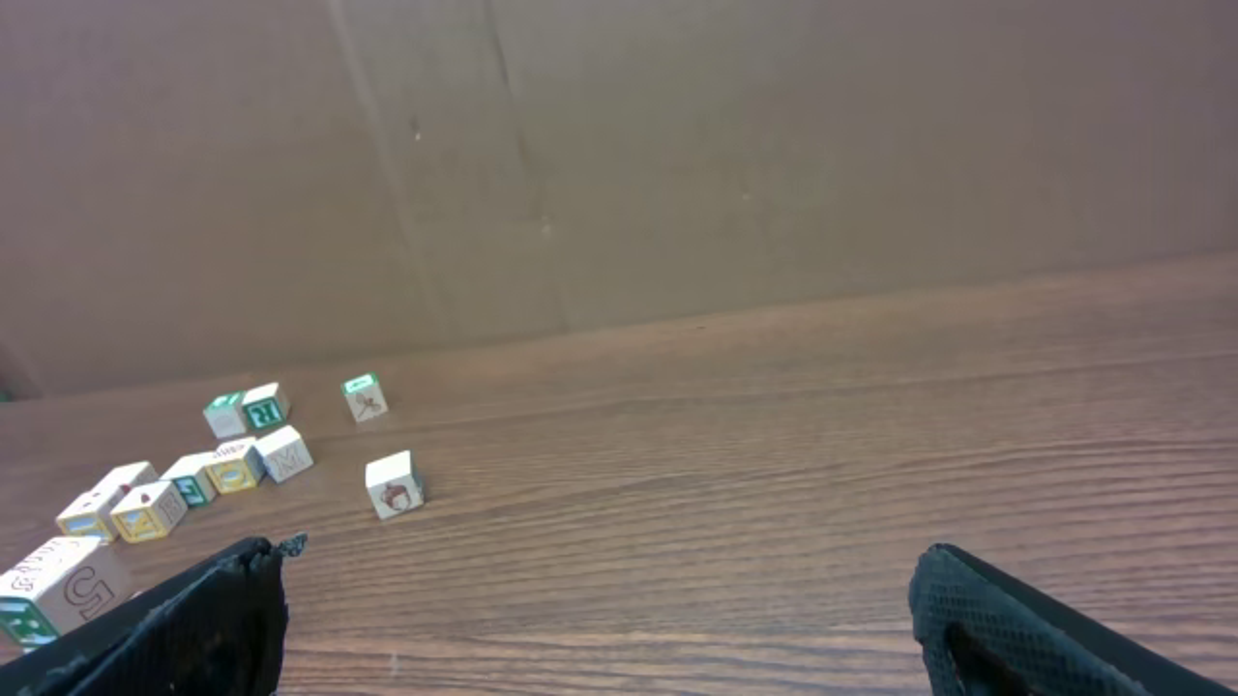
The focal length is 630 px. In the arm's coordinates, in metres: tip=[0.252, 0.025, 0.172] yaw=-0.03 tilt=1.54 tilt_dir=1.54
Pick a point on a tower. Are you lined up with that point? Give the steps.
Tower: at (68, 579)
Where the gripper would land if it went straight down: below the picture
Offset right in the picture ~ -0.339 m
Offset up in the picture ~ 0.184 m
Picture right, in the arm's axes = (cos(yaw), sin(yaw)) = (cos(-0.03), sin(-0.03)) = (1.000, -0.030)
Picture up, in the arm's axes = (-sin(yaw), cos(yaw)) = (0.030, 1.000)
Move = offset right * picture right + offset up * picture up = -0.339 * (1.000, -0.030) + 0.184 * (0.030, 1.000) = (-0.333, 0.194) m
Target = tip + move = (0.252, 0.025) + (-0.333, 0.194) = (-0.081, 0.219) m
Length of the move = sqrt((-0.333)**2 + 0.194**2) = 0.385 m
Lined up (within 0.02 m)? 0.385 >= 0.02, so no
